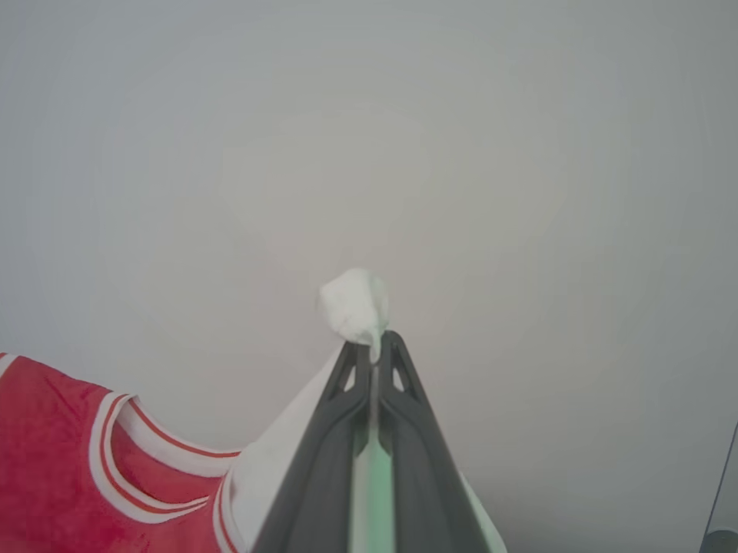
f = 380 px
Give me the depth of the spot at pixel (511, 120).
12.2 in
Distance of the spot at pixel (510, 105) from the lens?
12.1 in
At what distance from the camera does the spot at pixel (423, 84) appear?
12.6 in
Can you tell how far the spot at pixel (516, 149) is from the camera?
12.3 in
